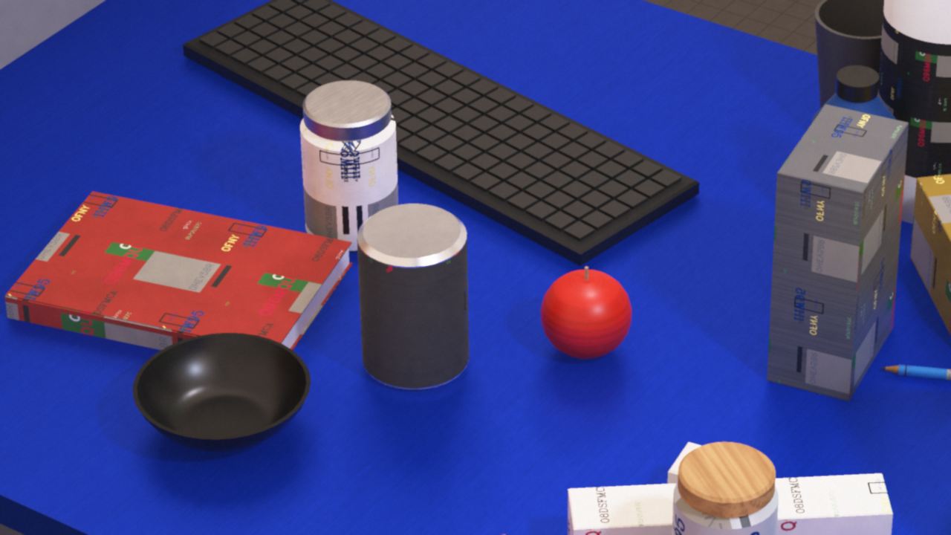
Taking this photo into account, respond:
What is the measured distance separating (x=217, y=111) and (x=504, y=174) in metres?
0.255

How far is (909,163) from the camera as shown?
227.5 cm

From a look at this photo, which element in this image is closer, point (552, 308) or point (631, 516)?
point (631, 516)

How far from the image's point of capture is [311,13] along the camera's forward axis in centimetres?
253.6

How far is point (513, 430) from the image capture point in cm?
210.4

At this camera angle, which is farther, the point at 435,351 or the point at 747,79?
the point at 747,79

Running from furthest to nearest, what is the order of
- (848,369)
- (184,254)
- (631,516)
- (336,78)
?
1. (336,78)
2. (184,254)
3. (848,369)
4. (631,516)

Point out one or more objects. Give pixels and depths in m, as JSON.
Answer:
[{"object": "jar", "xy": [725, 492], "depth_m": 1.866}, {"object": "box", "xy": [836, 251], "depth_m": 2.062}]

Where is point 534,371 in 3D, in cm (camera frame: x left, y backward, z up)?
(-4.1, -215.9, -7.2)

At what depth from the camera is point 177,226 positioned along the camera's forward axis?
2.279 metres

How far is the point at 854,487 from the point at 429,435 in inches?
11.68

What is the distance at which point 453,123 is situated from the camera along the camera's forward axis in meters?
2.393

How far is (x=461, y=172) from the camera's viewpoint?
233.7 centimetres

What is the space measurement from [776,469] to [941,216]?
0.242 metres

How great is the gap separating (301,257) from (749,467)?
0.478 m

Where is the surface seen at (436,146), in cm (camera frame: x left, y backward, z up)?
(3.0, -237.1, 9.2)

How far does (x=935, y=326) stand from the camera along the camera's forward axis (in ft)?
7.204

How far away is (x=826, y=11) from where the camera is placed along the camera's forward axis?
2358 millimetres
